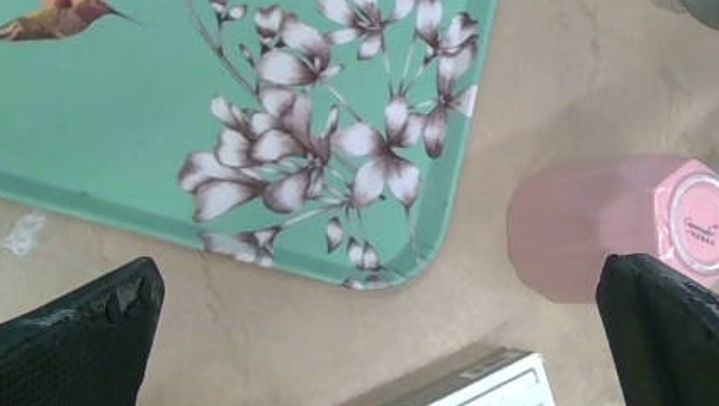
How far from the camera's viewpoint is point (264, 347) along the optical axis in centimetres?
36.8

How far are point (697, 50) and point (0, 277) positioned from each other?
1.476 ft

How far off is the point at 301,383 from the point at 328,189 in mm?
97

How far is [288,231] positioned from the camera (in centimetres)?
37.2

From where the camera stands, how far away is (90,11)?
13.62 inches

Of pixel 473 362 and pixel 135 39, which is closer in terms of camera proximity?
pixel 135 39

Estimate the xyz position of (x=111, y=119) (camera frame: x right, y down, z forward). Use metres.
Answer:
(-0.113, -0.039, 0.346)

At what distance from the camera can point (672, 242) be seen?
328mm

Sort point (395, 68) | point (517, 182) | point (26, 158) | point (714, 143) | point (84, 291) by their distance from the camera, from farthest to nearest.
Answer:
point (714, 143) > point (517, 182) > point (395, 68) > point (26, 158) > point (84, 291)

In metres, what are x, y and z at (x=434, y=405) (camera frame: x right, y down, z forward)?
(0.037, 0.098, 0.361)

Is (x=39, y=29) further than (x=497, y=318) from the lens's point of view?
No

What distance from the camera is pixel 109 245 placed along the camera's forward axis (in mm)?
346

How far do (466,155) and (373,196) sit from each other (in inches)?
2.59

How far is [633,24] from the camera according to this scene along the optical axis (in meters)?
0.474

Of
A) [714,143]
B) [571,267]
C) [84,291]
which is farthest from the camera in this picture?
[714,143]

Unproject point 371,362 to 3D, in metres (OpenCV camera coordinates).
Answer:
(0.007, 0.082, 0.387)

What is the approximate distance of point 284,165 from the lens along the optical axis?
1.227 ft

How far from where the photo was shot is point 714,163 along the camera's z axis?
1.607 ft

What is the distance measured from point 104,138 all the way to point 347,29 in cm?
13.5

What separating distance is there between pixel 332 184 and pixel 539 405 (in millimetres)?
158

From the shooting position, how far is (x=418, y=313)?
0.399 meters

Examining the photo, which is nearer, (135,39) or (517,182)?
(135,39)

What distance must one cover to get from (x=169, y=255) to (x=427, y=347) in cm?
14.3
